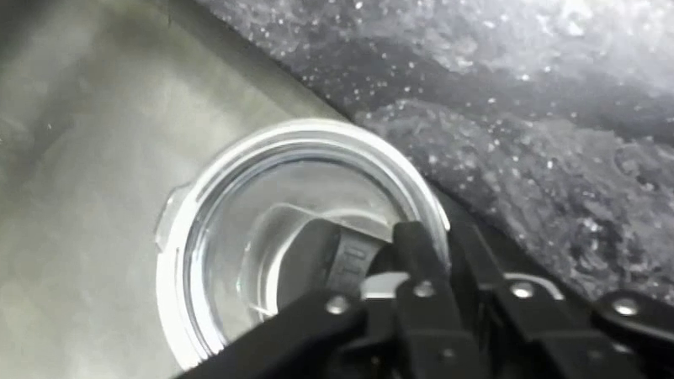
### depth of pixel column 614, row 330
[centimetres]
Approx. 11.6 cm

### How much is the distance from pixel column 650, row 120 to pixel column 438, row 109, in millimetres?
Approx. 57 mm

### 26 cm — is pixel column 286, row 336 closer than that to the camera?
Yes

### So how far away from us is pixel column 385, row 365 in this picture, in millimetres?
Approx. 124 mm

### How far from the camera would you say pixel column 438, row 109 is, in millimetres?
Approx. 180 mm

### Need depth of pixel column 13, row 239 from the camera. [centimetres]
Approx. 37.8 cm

